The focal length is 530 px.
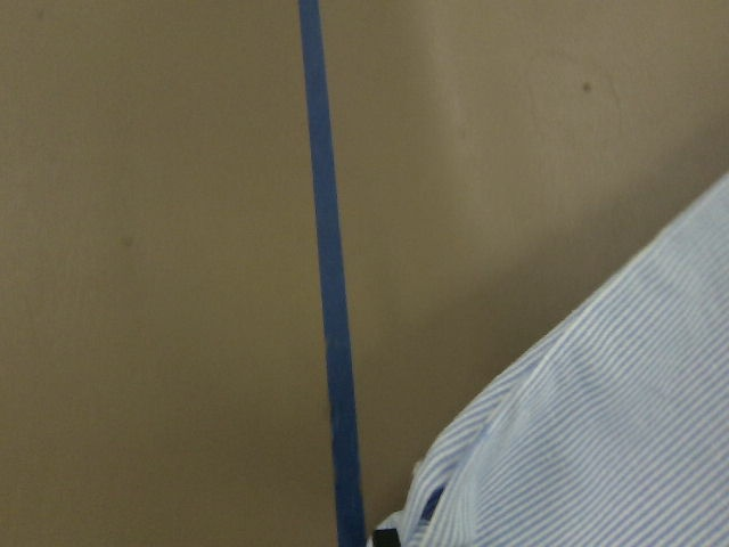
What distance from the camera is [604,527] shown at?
7.34 inches

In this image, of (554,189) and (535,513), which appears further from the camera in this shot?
(554,189)

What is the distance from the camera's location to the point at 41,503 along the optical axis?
0.625ft

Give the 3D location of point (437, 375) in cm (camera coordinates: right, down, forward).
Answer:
(2.8, 3.8, 20.3)

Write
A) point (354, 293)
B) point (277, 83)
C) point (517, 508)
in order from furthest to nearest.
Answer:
point (277, 83), point (354, 293), point (517, 508)

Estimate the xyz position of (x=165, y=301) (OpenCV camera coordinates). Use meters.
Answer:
(-0.079, 0.010, 0.211)

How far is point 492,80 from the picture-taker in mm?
235

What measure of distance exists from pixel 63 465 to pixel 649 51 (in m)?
0.299

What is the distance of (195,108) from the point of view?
0.765 ft

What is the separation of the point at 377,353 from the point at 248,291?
0.057m

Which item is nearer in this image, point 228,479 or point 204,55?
point 228,479

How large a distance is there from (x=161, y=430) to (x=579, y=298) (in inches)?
6.62

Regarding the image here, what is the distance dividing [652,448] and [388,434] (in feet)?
0.320

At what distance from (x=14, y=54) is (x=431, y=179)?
19.8 centimetres

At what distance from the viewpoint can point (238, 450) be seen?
0.643 feet

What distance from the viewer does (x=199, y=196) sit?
223 millimetres

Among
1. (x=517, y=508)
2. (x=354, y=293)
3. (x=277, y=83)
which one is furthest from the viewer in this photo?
(x=277, y=83)

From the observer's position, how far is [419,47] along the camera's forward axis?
23.9 centimetres

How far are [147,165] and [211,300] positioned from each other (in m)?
0.067

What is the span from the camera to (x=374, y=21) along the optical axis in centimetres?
24.3

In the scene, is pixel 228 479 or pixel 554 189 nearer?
pixel 228 479

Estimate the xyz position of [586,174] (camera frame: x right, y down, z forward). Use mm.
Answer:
(94, -43, 225)

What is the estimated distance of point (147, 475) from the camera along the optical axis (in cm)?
19.4
